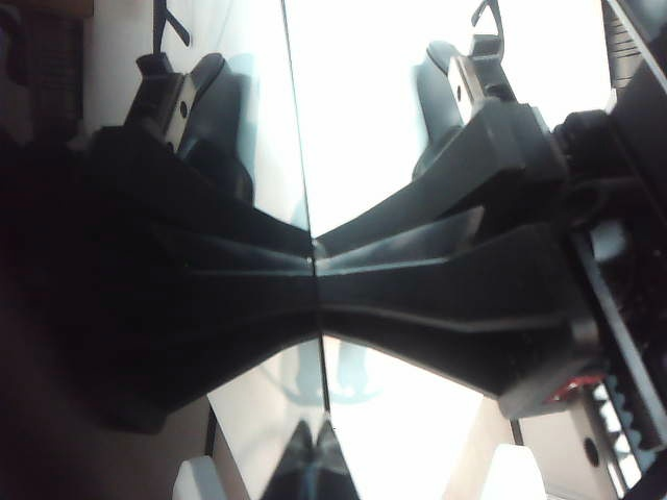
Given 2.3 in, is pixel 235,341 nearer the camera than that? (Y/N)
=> N.
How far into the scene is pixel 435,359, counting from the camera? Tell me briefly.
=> It's roughly 4.9 in from the lens.
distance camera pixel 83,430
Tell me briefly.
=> I'd say 3.4 in.
